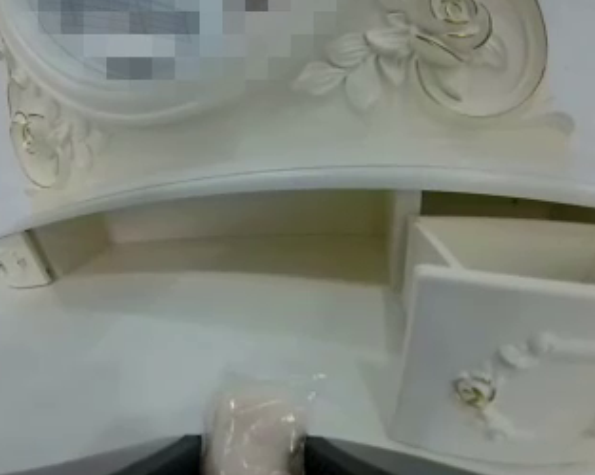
Query: Along the viewing direction, how far away is the wrapped makeup puff near x=255, y=458 (centimeters)?
Result: 8.0 cm.
Query: What's nearer the camera in this picture, pixel x=426, y=223 or pixel x=398, y=94?
Result: Pixel x=426, y=223.
Query: Which is further off, pixel x=495, y=147 or pixel x=453, y=377?
Result: Pixel x=495, y=147.
Query: What is the distance between the wrapped makeup puff near x=255, y=458 and pixel x=426, y=223, measured point to point (centimeters)?
Result: 14.6 cm.
Query: Along the viewing direction, how far away is pixel x=314, y=145 (centimeters)?
Result: 27.0 cm.
Query: camera to pixel x=4, y=375 distance pls
I need it in centimeters.
Result: 13.9 cm.
